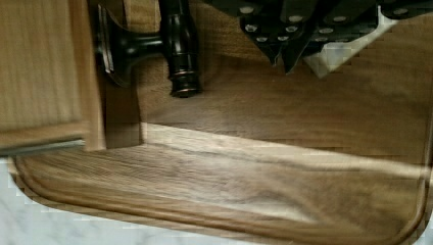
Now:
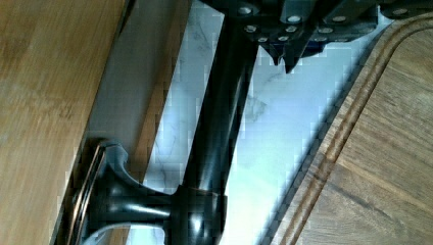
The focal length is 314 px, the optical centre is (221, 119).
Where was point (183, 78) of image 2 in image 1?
out of view
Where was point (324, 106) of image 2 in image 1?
out of view
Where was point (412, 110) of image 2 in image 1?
out of view
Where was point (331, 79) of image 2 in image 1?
out of view
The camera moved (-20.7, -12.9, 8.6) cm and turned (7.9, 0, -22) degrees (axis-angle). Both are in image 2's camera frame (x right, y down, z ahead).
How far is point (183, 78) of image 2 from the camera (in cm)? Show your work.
Same point in image 1: out of view, so can't triangulate
Depth by eye ≈ 23.3 cm
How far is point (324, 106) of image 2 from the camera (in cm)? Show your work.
Same point in image 1: out of view, so can't triangulate
Depth by eye ≈ 23.4 cm
